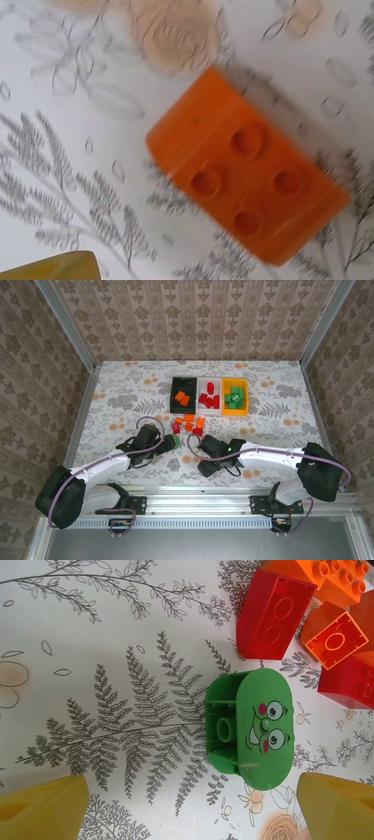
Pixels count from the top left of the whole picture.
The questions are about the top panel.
the orange brick near 246,178 separation from fingertips (inches)	1
